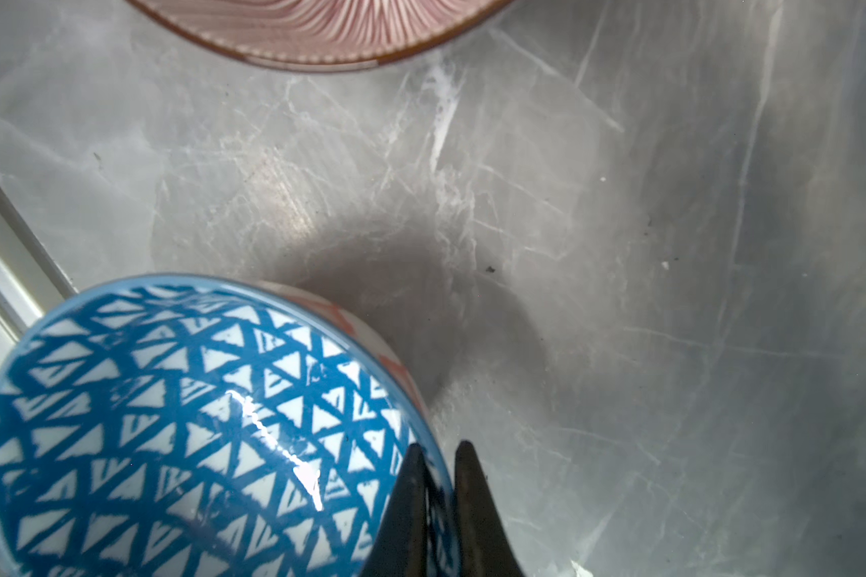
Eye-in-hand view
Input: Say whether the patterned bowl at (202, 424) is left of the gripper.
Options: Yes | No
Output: Yes
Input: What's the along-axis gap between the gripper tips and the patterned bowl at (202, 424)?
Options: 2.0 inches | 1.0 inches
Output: 1.0 inches
